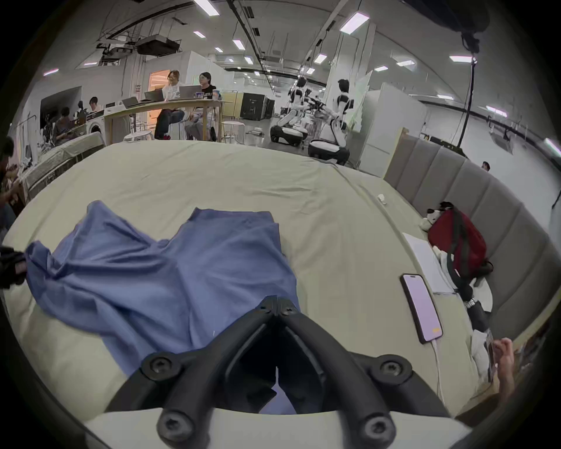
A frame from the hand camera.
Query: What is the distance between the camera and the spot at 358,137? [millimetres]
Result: That's 2743 mm.
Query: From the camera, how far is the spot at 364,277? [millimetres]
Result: 278 mm from the camera.
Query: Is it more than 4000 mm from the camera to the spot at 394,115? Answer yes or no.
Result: no
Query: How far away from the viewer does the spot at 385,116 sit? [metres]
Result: That's 2.034 m.
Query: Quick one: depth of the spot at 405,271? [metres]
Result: It's 0.309 m away.
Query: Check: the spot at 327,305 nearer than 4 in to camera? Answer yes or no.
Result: no
